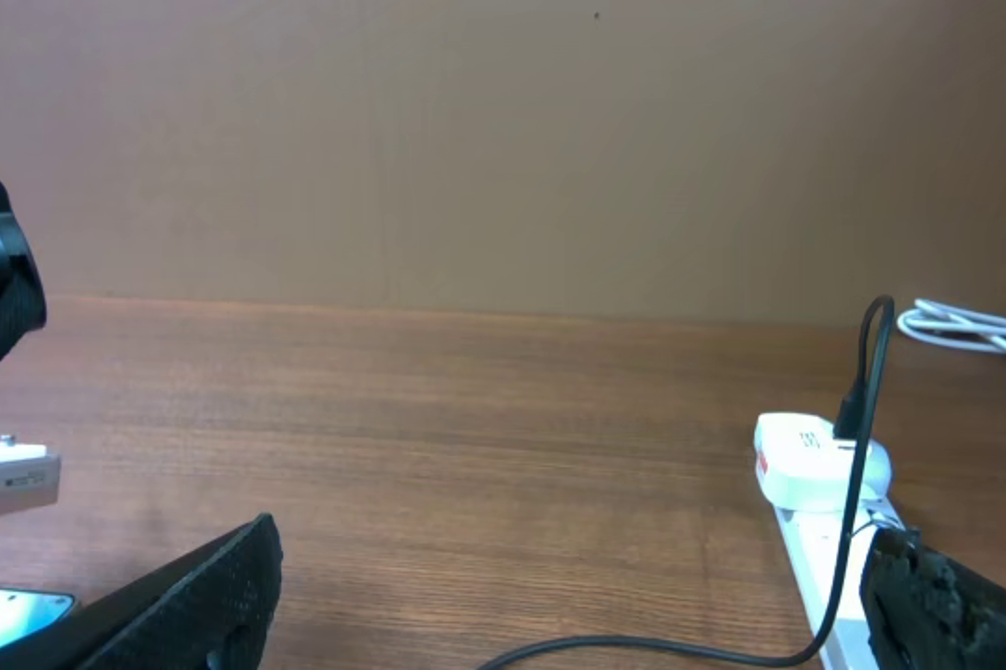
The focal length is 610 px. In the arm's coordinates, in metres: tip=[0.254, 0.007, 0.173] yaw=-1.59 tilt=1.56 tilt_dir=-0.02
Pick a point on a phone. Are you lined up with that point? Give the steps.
Phone: at (23, 611)
Where the gripper would land if lowered vertically: below the image
Offset right in the image ≈ -0.264 m
Offset up in the image ≈ 0.135 m
Image right, in the arm's axes = (cos(yaw), sin(yaw)) = (cos(-1.59), sin(-1.59)) = (-0.019, -1.000)
Image up, in the arm's axes = (-sin(yaw), cos(yaw)) = (1.000, -0.019)
Move = offset right · image right + offset up · image up = -0.264 · (-0.019, -1.000) + 0.135 · (1.000, -0.019) = (0.140, 0.261) m
New position = tip + move = (0.254, 0.007) + (0.140, 0.261) = (0.394, 0.268) m
Distance to move = √(0.140² + 0.261²) = 0.296 m
Lined up (within 0.02 m)? 0.296 ≥ 0.02, so no
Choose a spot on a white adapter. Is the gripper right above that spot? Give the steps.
White adapter: at (23, 468)
Where the gripper would land if lowered vertically: below the image
Offset right in the image ≈ -0.251 m
Offset up in the image ≈ 0.151 m
Image right, in the arm's axes = (cos(yaw), sin(yaw)) = (cos(-1.59), sin(-1.59)) = (-0.019, -1.000)
Image up, in the arm's axes = (-sin(yaw), cos(yaw)) = (1.000, -0.019)
Move = offset right · image right + offset up · image up = -0.251 · (-0.019, -1.000) + 0.151 · (1.000, -0.019) = (0.156, 0.248) m
New position = tip + move = (0.254, 0.007) + (0.156, 0.248) = (0.410, 0.255) m
Distance to move = √(0.156² + 0.248²) = 0.293 m
Lined up (within 0.02 m)? 0.293 ≥ 0.02, so no
